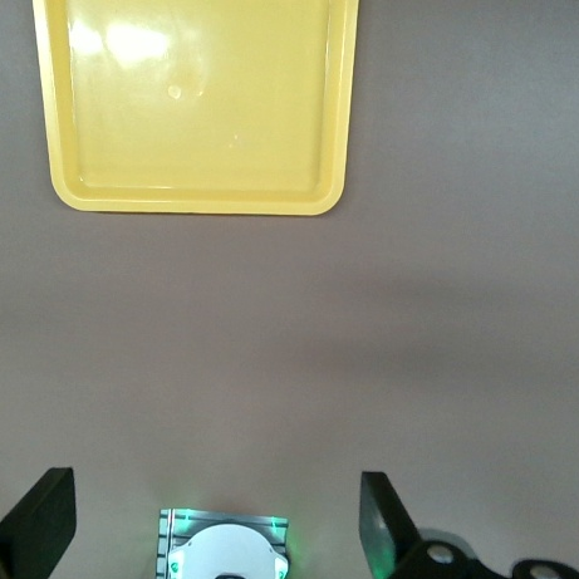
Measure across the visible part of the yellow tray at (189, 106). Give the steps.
Physical size ≈ 33.1 cm
Edges: (44, 107), (348, 107)
Size in pixels = 348 - 44 = 304 px
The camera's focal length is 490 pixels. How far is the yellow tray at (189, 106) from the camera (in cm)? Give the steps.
Depth = focal length * physical size / size in pixels = 490 * 33.1 / 304 = 53.4 cm
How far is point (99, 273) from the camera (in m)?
0.61
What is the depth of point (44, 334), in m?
0.64
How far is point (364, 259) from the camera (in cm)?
61.1
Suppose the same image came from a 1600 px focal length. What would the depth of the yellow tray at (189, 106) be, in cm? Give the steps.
Depth = focal length * physical size / size in pixels = 1600 * 33.1 / 304 = 174.2 cm
